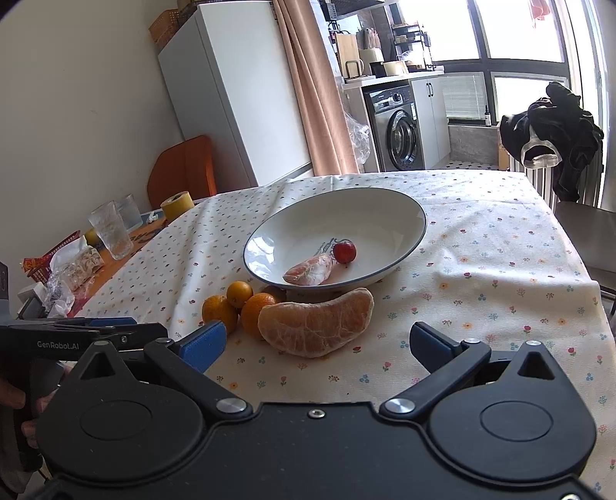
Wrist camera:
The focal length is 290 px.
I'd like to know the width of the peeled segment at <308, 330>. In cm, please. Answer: Roughly 4.1 centimetres.
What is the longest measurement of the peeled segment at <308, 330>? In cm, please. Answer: Roughly 8.6 centimetres at its longest.
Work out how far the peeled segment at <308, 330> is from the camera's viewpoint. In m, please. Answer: 0.216 metres or so.
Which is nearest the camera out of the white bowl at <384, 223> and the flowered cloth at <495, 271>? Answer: The flowered cloth is closer.
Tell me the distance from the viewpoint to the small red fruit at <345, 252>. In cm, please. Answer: I'd say 29.8 centimetres.
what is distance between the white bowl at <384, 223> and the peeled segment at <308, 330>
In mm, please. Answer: Roughly 178 millimetres in a straight line.
